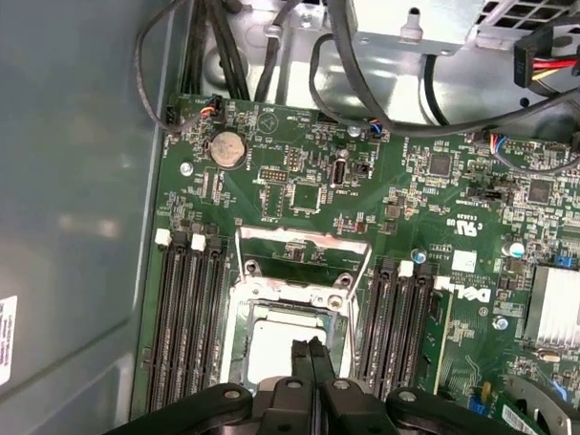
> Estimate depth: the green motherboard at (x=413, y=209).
22.2 centimeters
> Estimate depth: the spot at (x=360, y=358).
22.5 centimeters
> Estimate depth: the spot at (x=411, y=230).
22.3 centimeters
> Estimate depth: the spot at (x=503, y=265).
22.2 centimeters
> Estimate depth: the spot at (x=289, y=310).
22.3 centimeters
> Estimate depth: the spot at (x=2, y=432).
12.9 centimeters
